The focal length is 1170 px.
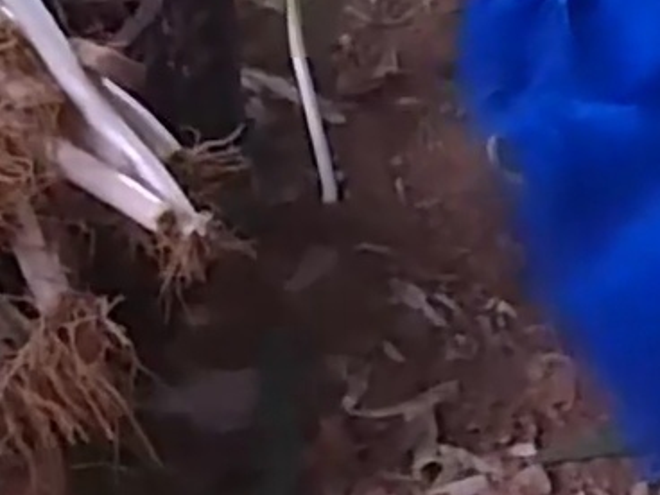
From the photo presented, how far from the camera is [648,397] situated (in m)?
0.913

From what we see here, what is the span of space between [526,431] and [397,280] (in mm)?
175

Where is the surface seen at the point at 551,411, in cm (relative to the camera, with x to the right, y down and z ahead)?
(17.8, 13.2, 94.0)

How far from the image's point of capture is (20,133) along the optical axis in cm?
69.2

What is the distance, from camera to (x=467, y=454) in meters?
0.899

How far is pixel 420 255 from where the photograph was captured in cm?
102.8

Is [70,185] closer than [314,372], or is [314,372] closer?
[70,185]

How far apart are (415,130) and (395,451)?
0.332 metres

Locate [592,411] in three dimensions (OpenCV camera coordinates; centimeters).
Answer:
(21.0, 13.1, 93.4)

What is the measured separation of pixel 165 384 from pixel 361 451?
16.7 cm

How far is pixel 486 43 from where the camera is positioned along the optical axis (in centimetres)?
111.7

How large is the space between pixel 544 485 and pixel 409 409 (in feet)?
0.397

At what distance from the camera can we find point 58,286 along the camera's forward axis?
647 millimetres

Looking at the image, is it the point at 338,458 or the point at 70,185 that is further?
the point at 338,458

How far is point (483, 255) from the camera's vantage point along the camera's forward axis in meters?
1.028

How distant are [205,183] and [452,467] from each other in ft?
1.001

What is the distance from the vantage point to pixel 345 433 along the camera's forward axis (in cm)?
92.5

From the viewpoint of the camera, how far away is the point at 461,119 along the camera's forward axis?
1110 mm

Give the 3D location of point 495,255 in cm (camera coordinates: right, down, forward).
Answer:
(14.6, 0.7, 102.9)

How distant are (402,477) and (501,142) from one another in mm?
344
